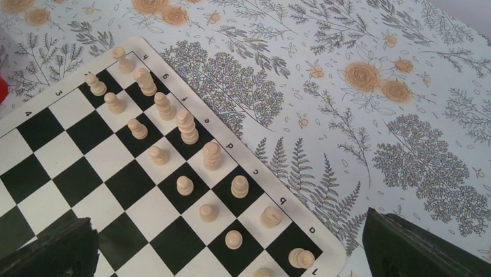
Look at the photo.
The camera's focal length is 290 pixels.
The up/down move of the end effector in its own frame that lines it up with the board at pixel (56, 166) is 0.086 m down.
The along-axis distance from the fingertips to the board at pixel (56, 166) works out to 0.170 m.
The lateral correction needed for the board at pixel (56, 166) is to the left.
